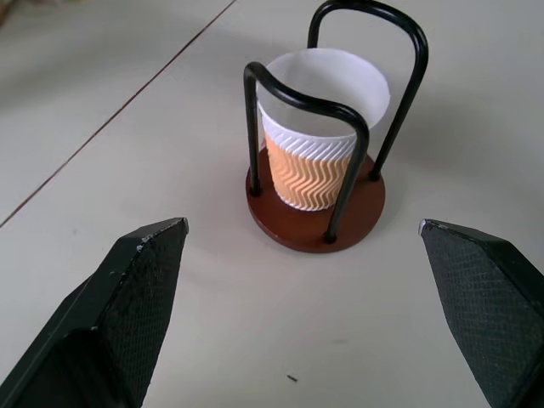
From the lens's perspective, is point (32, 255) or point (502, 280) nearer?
point (502, 280)

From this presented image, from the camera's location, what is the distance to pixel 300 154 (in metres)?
0.171

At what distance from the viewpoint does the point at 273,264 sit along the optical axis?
21.8 cm

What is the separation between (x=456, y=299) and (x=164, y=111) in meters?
0.262

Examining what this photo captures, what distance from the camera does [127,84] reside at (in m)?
0.299

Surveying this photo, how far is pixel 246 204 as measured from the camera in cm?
24.0

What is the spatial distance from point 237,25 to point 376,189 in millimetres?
232

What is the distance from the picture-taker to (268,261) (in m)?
0.219

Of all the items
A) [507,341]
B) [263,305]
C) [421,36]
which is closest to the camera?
[507,341]

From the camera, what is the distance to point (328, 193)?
0.674 feet

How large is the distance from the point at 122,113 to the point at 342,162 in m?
0.200

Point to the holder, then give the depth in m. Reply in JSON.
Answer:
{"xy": [317, 218], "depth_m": 0.225}

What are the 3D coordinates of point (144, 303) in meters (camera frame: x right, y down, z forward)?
(-0.027, 0.021, 0.070)

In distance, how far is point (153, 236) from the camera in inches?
2.99

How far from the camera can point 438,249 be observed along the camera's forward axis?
92 millimetres

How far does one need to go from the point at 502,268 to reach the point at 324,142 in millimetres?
104

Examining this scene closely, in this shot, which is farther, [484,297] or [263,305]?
[263,305]

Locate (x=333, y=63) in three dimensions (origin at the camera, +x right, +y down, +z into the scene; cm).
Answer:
(3.6, -8.1, 19.3)
